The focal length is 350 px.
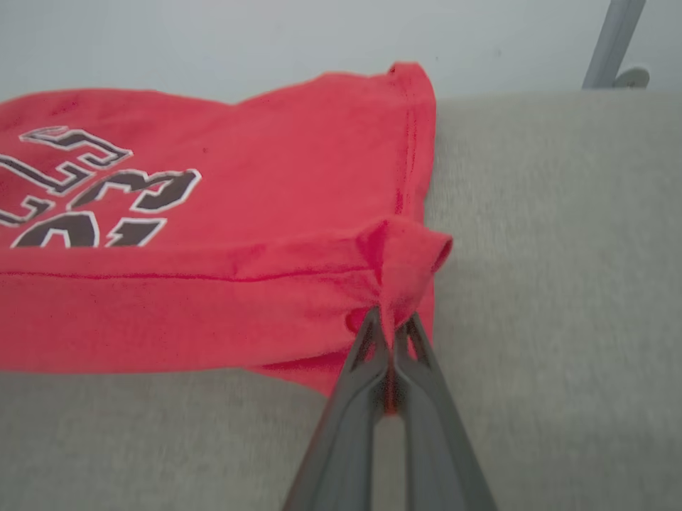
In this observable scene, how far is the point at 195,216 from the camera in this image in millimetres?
207

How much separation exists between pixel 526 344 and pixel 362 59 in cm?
38.3

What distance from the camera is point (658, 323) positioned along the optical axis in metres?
0.132

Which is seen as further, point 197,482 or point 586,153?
point 586,153

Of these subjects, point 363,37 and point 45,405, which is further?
point 363,37

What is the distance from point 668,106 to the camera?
0.209 m

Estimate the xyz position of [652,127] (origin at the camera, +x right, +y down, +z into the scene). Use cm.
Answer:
(20.1, -8.3, 19.9)

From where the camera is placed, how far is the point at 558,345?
0.138m

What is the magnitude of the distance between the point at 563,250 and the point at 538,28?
0.335 metres

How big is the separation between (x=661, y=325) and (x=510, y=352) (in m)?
0.067

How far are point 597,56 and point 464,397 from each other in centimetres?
45.3

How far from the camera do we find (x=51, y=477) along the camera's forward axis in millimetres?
162

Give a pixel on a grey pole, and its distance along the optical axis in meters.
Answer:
(611, 42), 0.359 meters

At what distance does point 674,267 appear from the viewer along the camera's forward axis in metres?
0.144

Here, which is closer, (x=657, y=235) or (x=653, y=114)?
(x=657, y=235)

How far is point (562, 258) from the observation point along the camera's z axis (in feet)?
0.520

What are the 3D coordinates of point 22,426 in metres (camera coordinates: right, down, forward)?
(-0.155, 0.083, 0.180)

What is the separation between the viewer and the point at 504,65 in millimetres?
393
